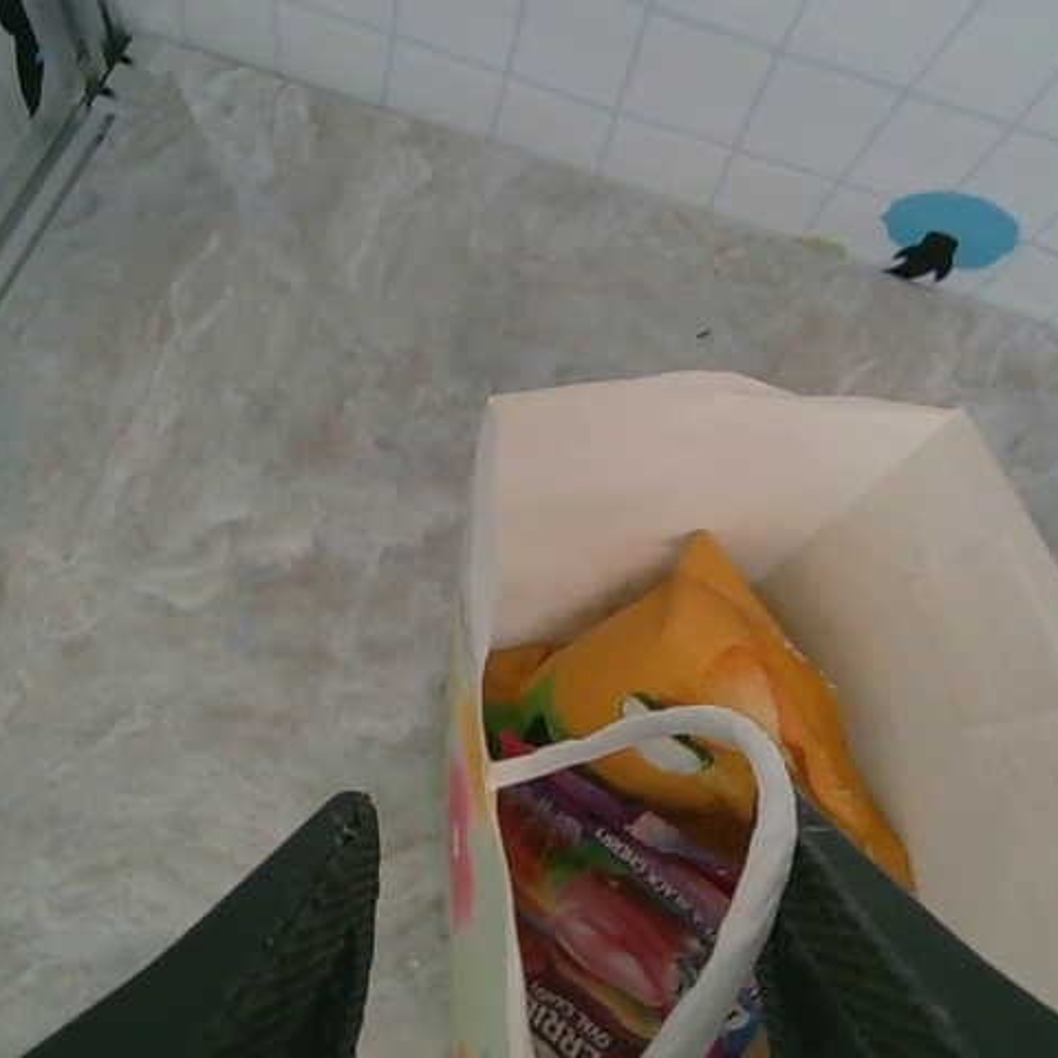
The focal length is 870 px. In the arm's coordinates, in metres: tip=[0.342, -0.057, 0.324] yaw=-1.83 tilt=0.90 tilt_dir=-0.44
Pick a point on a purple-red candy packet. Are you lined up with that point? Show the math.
Purple-red candy packet: pixel (609, 915)
Going straight down, the gripper lands at: (405, 883)
Gap right in the picture ≈ 0.063 m
Gap up in the picture ≈ -0.012 m
Picture right, in the arm's axes = (cos(yaw), sin(yaw)) = (cos(-1.83), sin(-1.83)) = (-0.256, -0.967)
Picture up, in the arm's axes = (-sin(yaw), cos(yaw)) = (0.967, -0.256)
Move = gap right * picture right + gap up * picture up = 0.063 * (-0.256, -0.967) + (-0.012) * (0.967, -0.256) = (-0.028, -0.058) m
New position = tip + move = (0.342, -0.057) + (-0.028, -0.058) = (0.314, -0.115) m
Distance to move = sqrt((-0.028)^2 + (-0.058)^2) = 0.064 m
Lined up (within 0.02 m)? 0.064 >= 0.02, so no
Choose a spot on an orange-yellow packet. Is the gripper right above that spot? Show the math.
Orange-yellow packet: pixel (697, 662)
Going straight down, the gripper lands at: (405, 883)
Gap right in the picture ≈ 0.080 m
Gap up in the picture ≈ 0.064 m
Picture right, in the arm's axes = (cos(yaw), sin(yaw)) = (cos(-1.83), sin(-1.83)) = (-0.256, -0.967)
Picture up, in the arm's axes = (-sin(yaw), cos(yaw)) = (0.967, -0.256)
Move = gap right * picture right + gap up * picture up = 0.080 * (-0.256, -0.967) + 0.064 * (0.967, -0.256) = (0.041, -0.094) m
New position = tip + move = (0.342, -0.057) + (0.041, -0.094) = (0.383, -0.151) m
Distance to move = sqrt(0.041^2 + (-0.094)^2) = 0.103 m
Lined up (within 0.02 m)? 0.103 >= 0.02, so no
